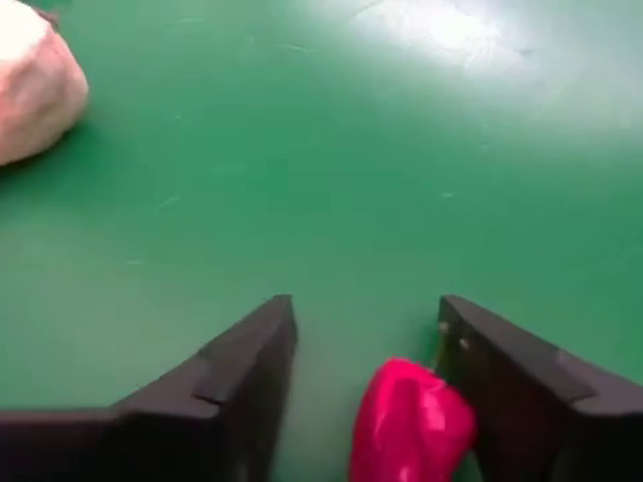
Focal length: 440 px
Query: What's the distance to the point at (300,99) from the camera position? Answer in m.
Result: 0.147
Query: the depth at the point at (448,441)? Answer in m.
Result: 0.075
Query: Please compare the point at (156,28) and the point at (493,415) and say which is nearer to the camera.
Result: point at (493,415)
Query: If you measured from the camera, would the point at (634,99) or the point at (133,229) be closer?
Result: point at (133,229)
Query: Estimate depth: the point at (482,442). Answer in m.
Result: 0.090
